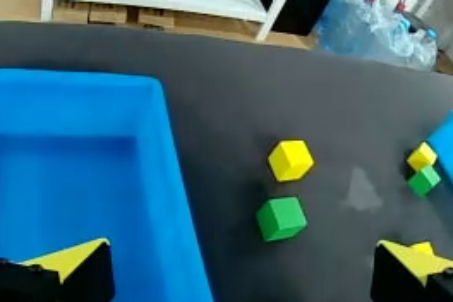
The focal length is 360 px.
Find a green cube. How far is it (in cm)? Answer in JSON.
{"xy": [280, 217], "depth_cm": 30.4}
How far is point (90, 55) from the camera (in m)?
0.38
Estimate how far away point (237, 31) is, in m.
1.91
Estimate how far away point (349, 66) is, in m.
0.60
